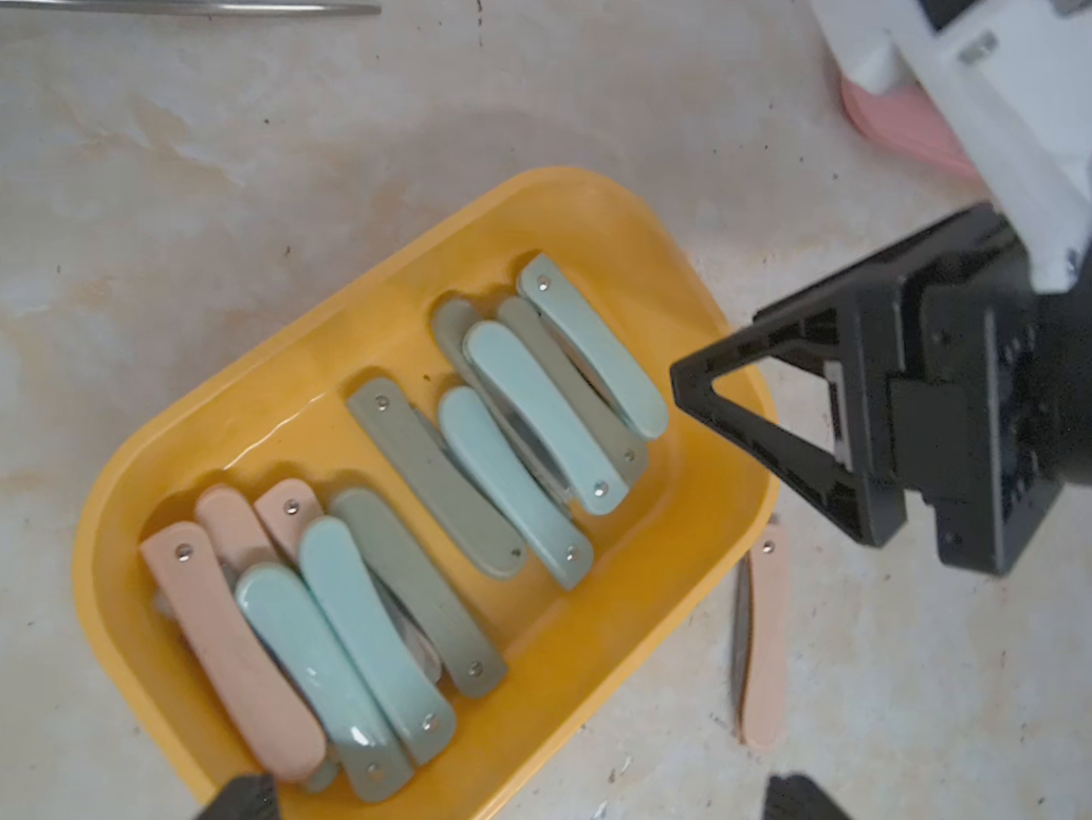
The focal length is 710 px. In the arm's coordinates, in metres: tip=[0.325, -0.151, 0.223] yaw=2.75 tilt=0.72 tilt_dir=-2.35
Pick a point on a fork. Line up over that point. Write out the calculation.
Fork: at (78, 2)
Where the gripper would land: (338, 619)
Offset right in the picture ≈ -0.112 m
Offset up in the picture ≈ 0.231 m
Picture right, in the arm's axes = (cos(yaw), sin(yaw)) = (cos(2.75), sin(2.75)) = (-0.924, 0.382)
Picture up, in the arm's axes = (-sin(yaw), cos(yaw)) = (-0.382, -0.924)
Move = offset right * picture right + offset up * picture up = -0.112 * (-0.924, 0.382) + 0.231 * (-0.382, -0.924) = (0.015, -0.256) m
Target = tip + move = (0.325, -0.151) + (0.015, -0.256) = (0.340, -0.407) m
Distance to move = sqrt(0.015^2 + (-0.256)^2) = 0.256 m
Lined up before the move (within 0.02 m)? 0.256 >= 0.02, so no
